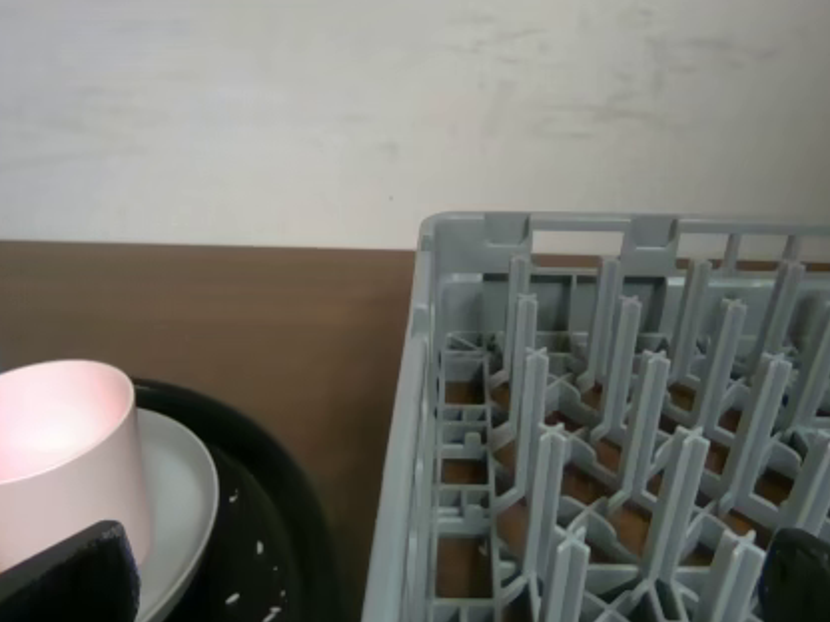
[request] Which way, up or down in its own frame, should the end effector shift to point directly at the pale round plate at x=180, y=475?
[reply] Down
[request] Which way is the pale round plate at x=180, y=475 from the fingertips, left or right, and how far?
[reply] Left by 13.7 centimetres
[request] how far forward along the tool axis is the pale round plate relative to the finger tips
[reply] 20.1 centimetres
